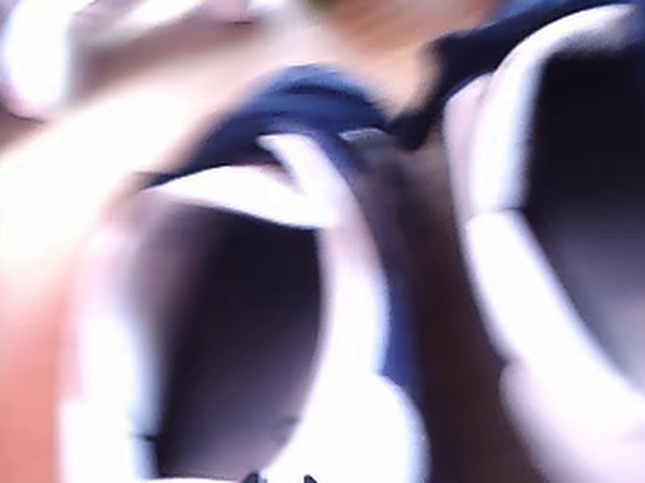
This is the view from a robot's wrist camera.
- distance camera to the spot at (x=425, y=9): 0.465 m.
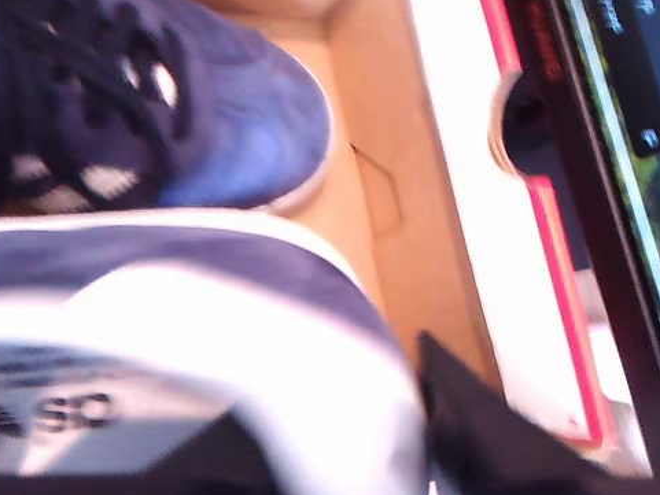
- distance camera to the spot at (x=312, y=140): 0.247 m.
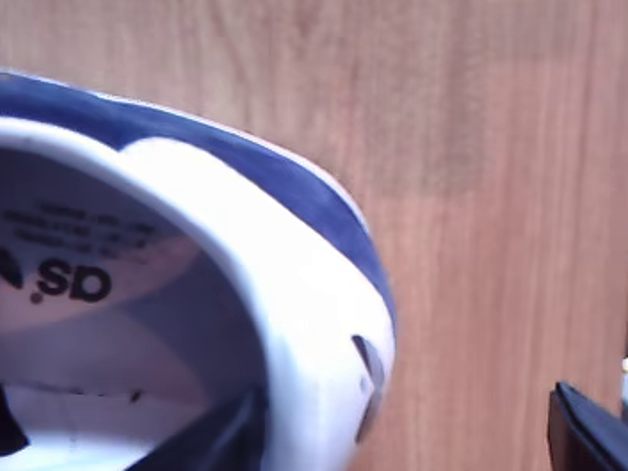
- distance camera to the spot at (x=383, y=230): 0.219 m.
